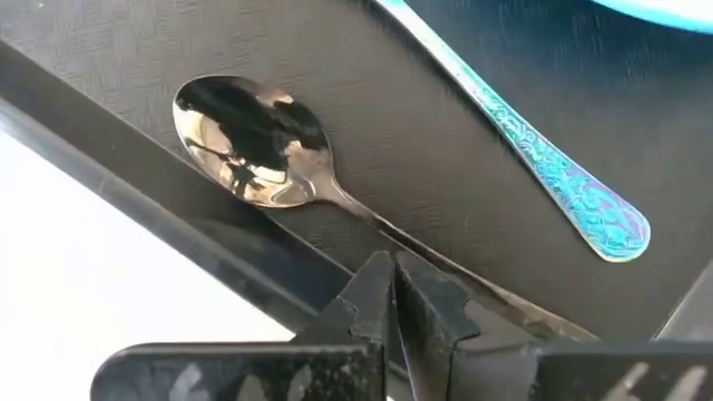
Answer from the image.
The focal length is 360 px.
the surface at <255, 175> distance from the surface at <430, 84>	0.077 meters
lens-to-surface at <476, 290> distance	0.135 meters
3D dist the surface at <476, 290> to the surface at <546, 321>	0.028 meters
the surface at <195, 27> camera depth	0.143 meters
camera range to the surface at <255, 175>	0.141 meters
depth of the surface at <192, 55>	0.144 meters
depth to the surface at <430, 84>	0.142 meters
